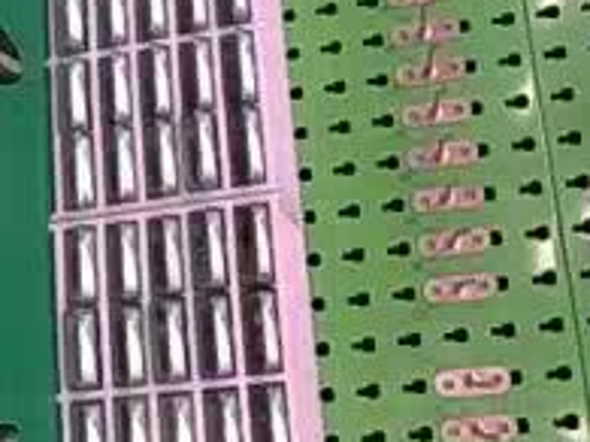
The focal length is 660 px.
| distance between the surface at (186, 310) and the surface at (540, 240) | 15 in |
| spatial distance the surface at (476, 86) to the surface at (567, 352) | 12 in |
| measured depth of the surface at (540, 240) | 27 in |
| distance camera to the surface at (186, 310) | 23 in |
| the surface at (406, 104) distance from viewpoint | 29 in |
